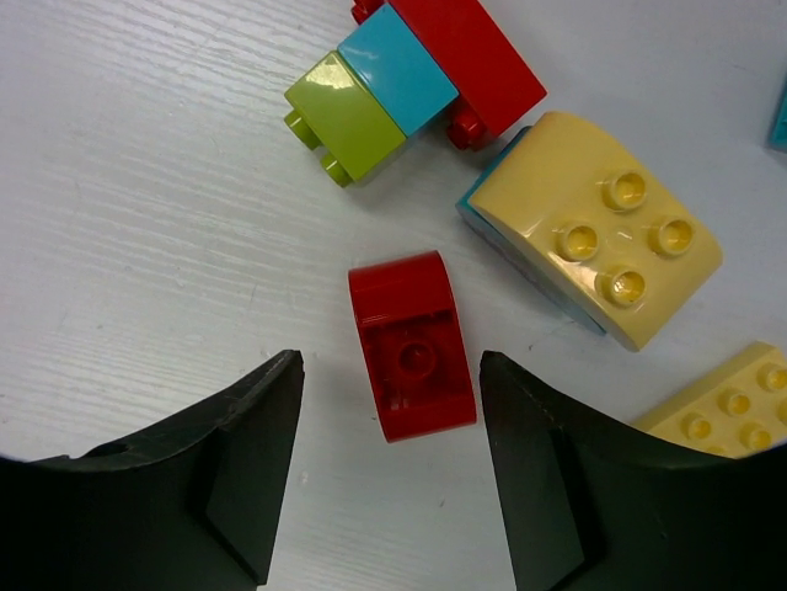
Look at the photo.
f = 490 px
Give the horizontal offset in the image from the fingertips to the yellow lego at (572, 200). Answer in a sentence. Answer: For the fingers to line up with the yellow lego at (572, 200), the hand should shift 1.7 inches right.
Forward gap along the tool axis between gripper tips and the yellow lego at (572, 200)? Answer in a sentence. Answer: The forward distance from the fingertips along the gripper's pointing direction to the yellow lego at (572, 200) is 0.4 inches.
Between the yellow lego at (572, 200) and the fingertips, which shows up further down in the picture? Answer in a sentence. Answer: The fingertips are further down in the picture.
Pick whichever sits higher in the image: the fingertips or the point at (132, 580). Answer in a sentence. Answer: In the image, the fingertips appear higher than the point at (132, 580).
